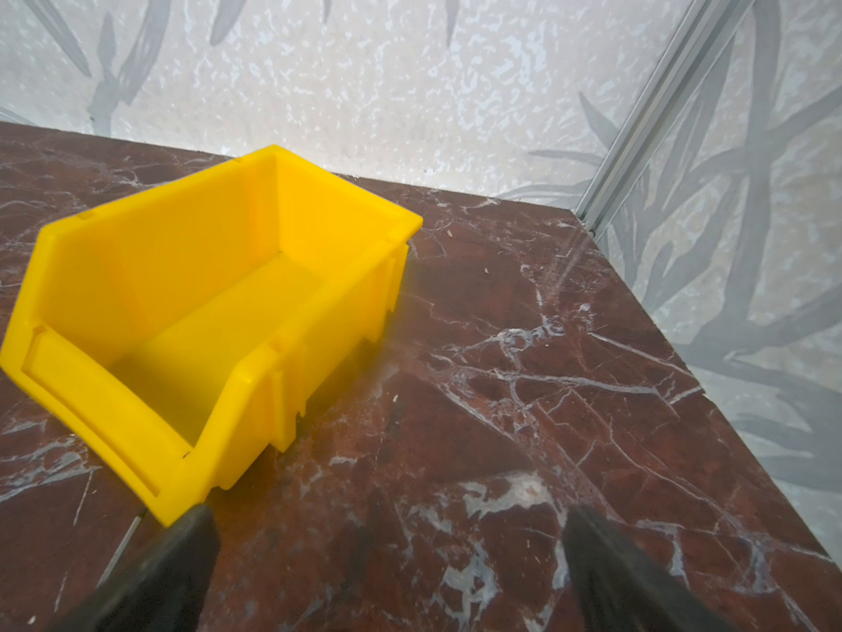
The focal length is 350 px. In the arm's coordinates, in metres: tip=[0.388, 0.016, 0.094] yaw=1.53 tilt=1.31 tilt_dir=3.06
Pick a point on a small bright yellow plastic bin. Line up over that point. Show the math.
Small bright yellow plastic bin: pixel (204, 293)
Going straight down, the gripper lands at: (361, 602)
Gap right in the image ≈ -0.117 m
Gap up in the image ≈ 0.150 m
Image right, in the arm's axes = (cos(yaw), sin(yaw)) = (cos(1.53), sin(1.53)) = (0.041, 0.999)
Image up, in the arm's axes = (-sin(yaw), cos(yaw)) = (-0.999, 0.041)
Move = gap right × image right + gap up × image up = -0.117 × (0.041, 0.999) + 0.150 × (-0.999, 0.041) = (-0.155, -0.111) m
New position = tip + move = (0.388, 0.016) + (-0.155, -0.111) = (0.233, -0.095) m
Distance to move = √((-0.155)² + (-0.111)²) = 0.191 m
Lined up to begin with (within 0.02 m)? 0.191 ≥ 0.02, so no
